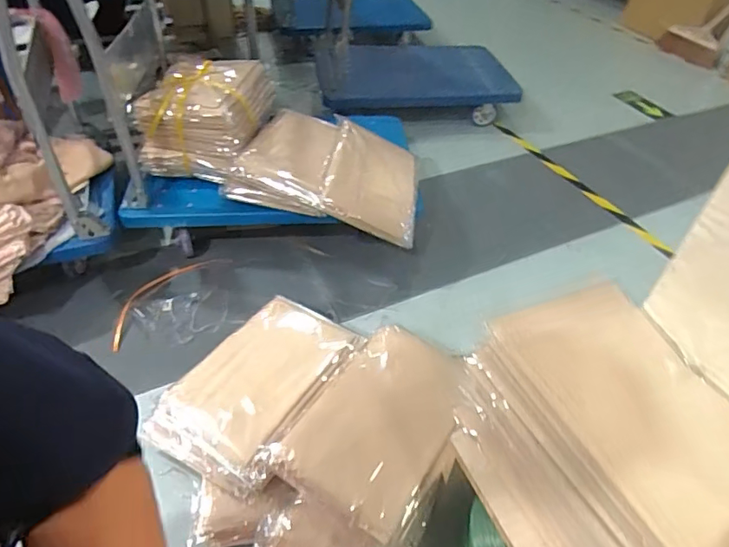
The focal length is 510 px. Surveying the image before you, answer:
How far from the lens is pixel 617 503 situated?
0.61 m

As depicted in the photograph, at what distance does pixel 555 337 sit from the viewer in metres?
0.73

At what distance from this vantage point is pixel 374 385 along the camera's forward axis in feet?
3.48

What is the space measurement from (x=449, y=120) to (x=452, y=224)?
68.5cm

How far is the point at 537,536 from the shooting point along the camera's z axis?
28.99 inches

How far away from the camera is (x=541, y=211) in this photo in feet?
5.81

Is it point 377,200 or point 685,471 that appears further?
point 377,200

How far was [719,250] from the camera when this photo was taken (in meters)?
0.66

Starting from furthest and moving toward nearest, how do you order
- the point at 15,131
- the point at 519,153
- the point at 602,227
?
the point at 519,153 → the point at 602,227 → the point at 15,131

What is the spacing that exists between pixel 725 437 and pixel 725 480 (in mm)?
70

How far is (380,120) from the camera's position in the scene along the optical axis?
179.0 centimetres

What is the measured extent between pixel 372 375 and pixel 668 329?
549mm

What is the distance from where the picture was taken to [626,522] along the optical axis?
59.9cm

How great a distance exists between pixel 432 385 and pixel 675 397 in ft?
1.48

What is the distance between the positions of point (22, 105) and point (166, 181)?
0.44 meters

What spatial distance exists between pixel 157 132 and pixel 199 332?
1.809 feet

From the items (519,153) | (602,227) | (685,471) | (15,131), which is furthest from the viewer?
(519,153)

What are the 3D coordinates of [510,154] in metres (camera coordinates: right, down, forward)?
(0.597, -0.488, 2.058)

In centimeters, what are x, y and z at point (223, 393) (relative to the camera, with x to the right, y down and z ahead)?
(-29.1, 24.5, 108.5)

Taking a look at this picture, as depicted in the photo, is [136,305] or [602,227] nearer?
[136,305]

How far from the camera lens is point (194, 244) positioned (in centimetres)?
151.0

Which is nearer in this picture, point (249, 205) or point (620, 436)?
point (620, 436)

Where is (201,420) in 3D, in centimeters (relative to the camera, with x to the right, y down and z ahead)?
(-32.9, 29.6, 106.8)
